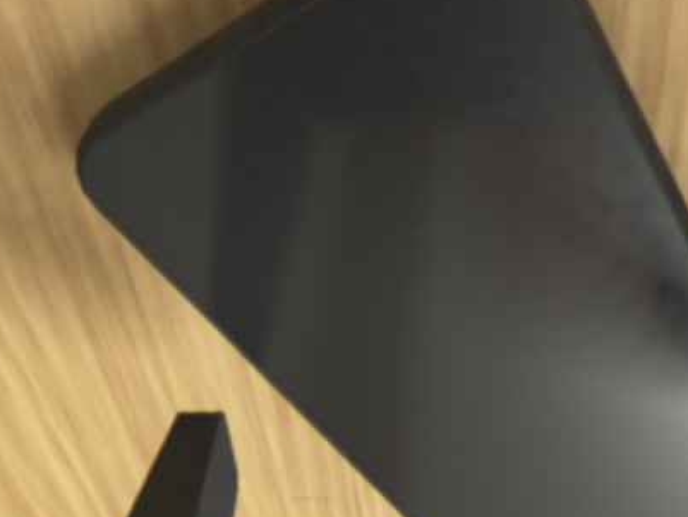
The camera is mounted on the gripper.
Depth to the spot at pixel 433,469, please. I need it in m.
0.152 meters or so.

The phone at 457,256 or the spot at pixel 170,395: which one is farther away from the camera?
The spot at pixel 170,395 is further away.

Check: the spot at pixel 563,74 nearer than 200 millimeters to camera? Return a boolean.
True

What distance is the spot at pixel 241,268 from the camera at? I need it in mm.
Maybe 128 millimeters.

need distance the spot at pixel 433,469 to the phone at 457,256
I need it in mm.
That's roughly 47 millimeters.

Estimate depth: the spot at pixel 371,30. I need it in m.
Roughly 0.105 meters.

